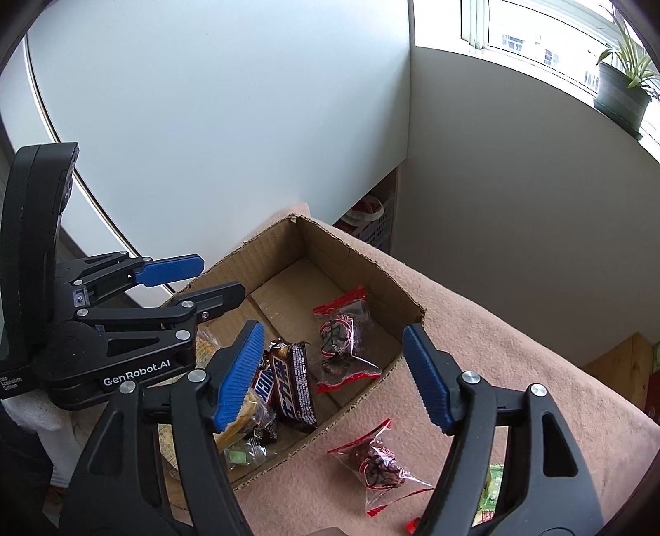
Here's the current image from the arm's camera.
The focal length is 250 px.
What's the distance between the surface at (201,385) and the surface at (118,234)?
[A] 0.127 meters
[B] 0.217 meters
B
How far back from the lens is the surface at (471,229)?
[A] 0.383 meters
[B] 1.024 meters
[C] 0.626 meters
C
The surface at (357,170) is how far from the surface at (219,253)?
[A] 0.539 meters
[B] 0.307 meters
B
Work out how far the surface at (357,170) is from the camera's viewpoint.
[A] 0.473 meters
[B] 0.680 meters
A
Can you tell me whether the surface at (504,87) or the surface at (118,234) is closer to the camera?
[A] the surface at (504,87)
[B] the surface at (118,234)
B
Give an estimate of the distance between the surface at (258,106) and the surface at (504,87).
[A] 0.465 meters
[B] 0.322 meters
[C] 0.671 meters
A
